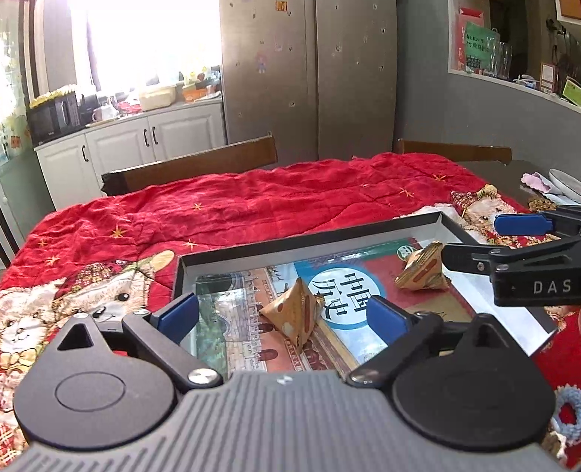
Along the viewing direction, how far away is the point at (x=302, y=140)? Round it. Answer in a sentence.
The distance from the camera to the point at (x=302, y=140) is 1.35 m.
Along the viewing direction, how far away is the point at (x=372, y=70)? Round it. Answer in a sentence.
The distance from the camera to the point at (x=372, y=70) is 1.22 m.
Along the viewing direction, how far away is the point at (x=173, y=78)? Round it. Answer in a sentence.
The distance from the camera to the point at (x=173, y=78) is 1.60 m.
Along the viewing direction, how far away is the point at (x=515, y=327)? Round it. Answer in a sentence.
The distance from the camera to the point at (x=515, y=327) is 0.20 m.
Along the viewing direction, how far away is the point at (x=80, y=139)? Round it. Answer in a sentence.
The distance from the camera to the point at (x=80, y=139) is 1.31 m.
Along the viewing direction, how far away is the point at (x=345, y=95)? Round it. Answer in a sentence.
The distance from the camera to the point at (x=345, y=95) is 1.27 m.
